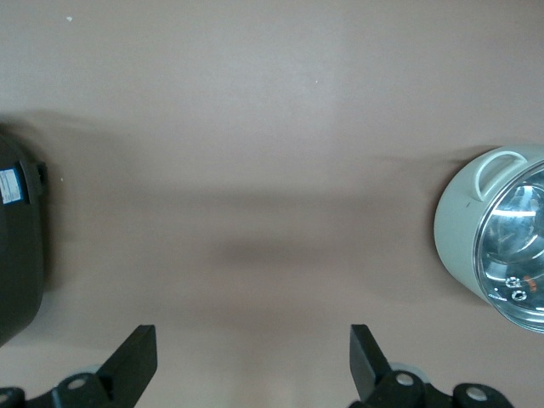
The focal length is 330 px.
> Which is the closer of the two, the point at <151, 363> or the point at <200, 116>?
The closer one is the point at <151, 363>.
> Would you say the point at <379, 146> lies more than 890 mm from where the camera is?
no
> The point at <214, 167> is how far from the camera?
That's 535 mm.
